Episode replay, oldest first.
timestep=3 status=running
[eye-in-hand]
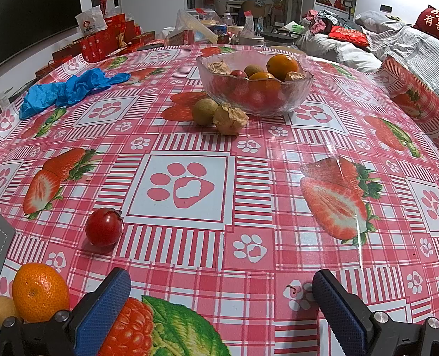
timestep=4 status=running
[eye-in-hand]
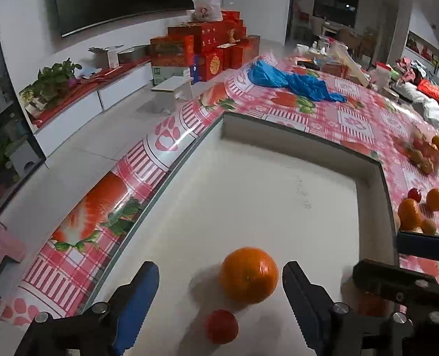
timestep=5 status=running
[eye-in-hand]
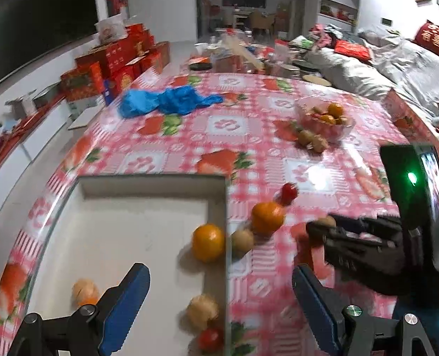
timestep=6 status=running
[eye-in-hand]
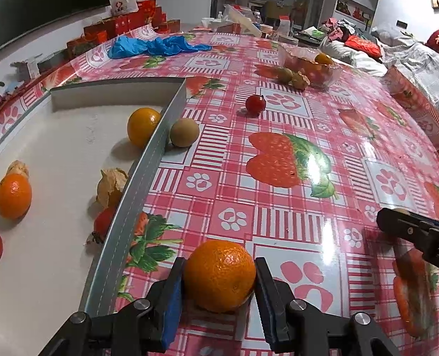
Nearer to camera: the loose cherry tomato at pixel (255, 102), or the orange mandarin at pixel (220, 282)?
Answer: The orange mandarin.
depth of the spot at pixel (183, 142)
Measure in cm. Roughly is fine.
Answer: 19 cm.
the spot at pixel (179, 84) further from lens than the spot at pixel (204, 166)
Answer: Yep.
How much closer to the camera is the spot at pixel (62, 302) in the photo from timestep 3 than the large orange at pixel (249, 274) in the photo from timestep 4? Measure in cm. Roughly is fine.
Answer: 5 cm.
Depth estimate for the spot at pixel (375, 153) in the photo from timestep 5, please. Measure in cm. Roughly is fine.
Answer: 37 cm.
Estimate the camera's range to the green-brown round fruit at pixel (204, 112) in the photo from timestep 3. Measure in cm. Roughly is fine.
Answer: 19 cm.
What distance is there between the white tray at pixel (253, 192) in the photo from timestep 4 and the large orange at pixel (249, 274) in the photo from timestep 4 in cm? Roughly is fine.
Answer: 10 cm.
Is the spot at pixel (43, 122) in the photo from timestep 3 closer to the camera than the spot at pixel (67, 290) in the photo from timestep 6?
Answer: Nope.
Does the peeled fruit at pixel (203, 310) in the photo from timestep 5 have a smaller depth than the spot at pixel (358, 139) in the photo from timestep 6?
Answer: Yep.
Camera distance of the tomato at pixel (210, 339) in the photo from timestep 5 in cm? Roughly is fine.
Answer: 14 cm.
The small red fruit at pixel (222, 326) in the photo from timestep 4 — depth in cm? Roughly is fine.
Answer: 11 cm.
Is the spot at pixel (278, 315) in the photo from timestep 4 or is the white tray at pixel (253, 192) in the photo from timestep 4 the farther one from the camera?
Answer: The white tray at pixel (253, 192) in the photo from timestep 4.
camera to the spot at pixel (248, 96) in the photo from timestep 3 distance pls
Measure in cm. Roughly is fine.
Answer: 20 cm.
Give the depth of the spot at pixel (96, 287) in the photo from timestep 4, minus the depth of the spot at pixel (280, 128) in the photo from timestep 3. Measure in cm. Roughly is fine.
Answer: -9 cm.
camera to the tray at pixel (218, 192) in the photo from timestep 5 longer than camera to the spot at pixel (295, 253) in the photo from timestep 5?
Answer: Yep.
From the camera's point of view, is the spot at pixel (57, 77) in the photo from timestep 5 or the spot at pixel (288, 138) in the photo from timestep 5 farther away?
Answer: The spot at pixel (57, 77) in the photo from timestep 5.
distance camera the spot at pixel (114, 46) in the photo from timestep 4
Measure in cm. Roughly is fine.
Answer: 148 cm.
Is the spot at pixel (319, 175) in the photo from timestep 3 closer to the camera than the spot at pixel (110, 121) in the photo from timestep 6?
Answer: Yep.
